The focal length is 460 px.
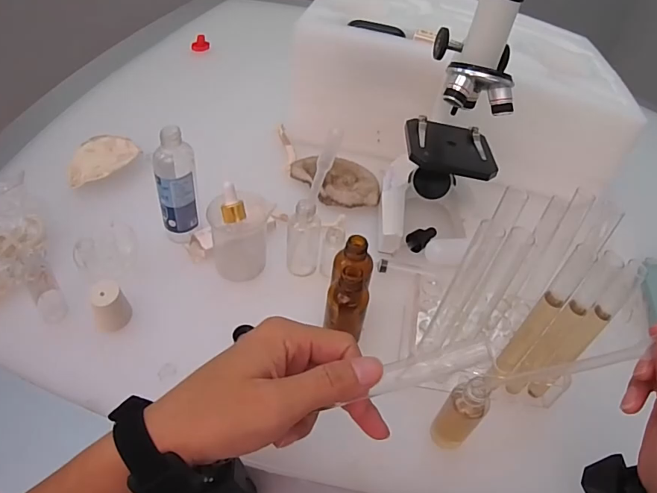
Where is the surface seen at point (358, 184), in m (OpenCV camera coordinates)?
(0.032, -0.068, 0.499)

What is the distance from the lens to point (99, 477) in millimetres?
200

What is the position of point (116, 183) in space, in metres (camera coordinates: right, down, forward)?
(-0.235, -0.072, 0.465)

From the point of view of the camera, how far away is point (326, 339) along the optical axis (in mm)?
257

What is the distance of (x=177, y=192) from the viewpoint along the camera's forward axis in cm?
39.4

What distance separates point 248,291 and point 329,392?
0.199 meters

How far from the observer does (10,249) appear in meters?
0.369

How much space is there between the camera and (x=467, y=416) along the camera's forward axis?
0.283m

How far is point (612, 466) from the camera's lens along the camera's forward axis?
0.242 m

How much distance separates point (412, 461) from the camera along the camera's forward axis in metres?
0.309

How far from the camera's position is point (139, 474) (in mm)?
203

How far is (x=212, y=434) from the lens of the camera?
0.206 metres

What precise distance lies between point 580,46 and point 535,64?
0.168 metres

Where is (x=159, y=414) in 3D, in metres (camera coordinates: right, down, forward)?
(-0.090, 0.084, 0.215)
